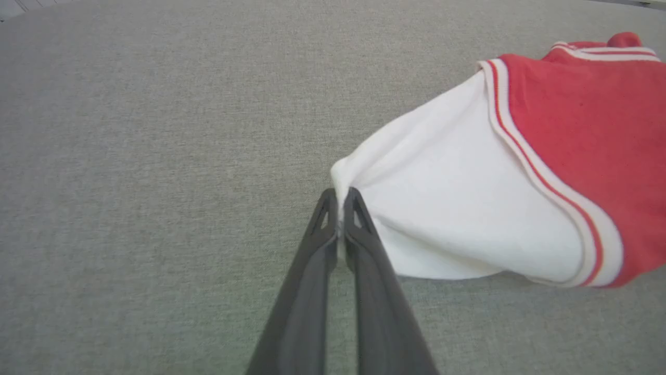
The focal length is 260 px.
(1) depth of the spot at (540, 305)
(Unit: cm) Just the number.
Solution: 13.2
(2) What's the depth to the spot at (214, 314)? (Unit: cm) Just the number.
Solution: 12.2
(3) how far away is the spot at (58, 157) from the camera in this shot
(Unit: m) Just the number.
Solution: 0.157
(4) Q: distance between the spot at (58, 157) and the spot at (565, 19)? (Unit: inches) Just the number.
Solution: 19.0
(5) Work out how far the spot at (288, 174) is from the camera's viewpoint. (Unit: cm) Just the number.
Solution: 15.5
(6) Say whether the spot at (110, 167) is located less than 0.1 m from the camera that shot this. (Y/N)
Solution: N
